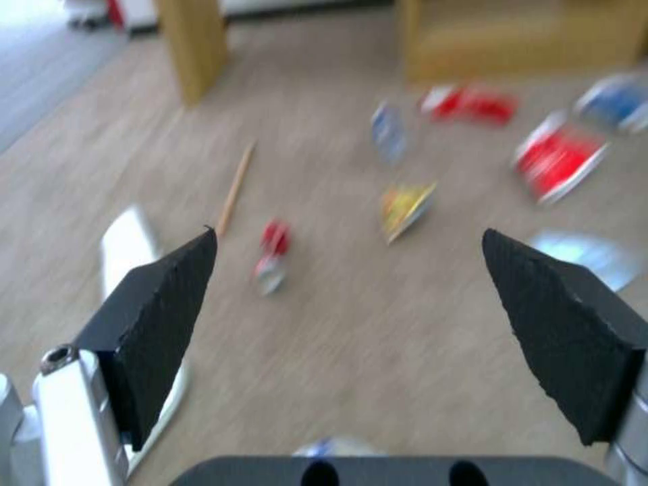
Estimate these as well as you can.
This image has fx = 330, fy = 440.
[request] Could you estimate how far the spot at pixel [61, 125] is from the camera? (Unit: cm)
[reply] I'd say 106.2 cm.
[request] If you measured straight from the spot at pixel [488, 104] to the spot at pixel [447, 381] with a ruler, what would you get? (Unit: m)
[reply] That's roughly 0.550 m.
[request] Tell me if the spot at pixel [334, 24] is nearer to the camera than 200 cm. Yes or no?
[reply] Yes.
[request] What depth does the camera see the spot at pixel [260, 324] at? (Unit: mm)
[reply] Roughly 517 mm from the viewpoint.
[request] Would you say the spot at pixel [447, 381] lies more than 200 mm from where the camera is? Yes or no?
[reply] Yes.
